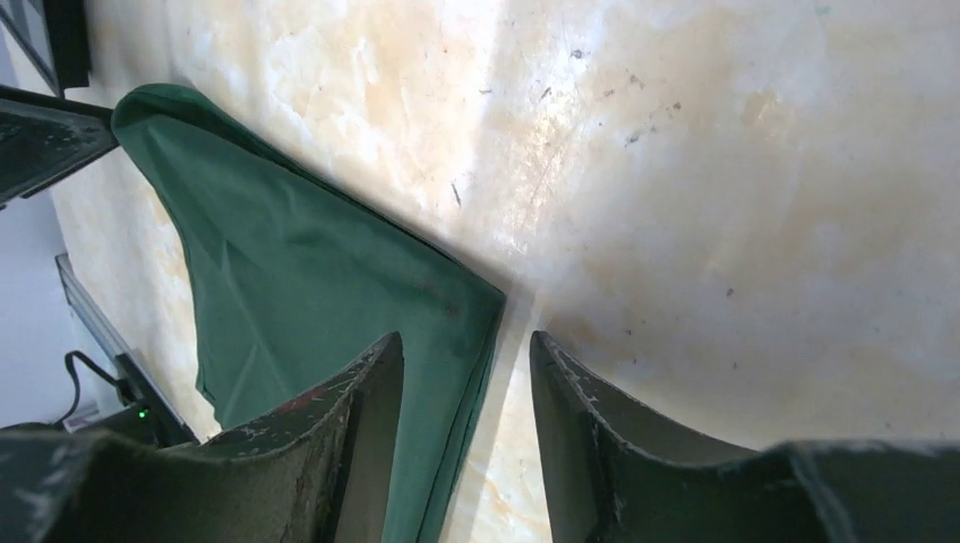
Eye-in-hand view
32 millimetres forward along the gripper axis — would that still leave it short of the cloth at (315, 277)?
Yep
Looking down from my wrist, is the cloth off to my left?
Yep
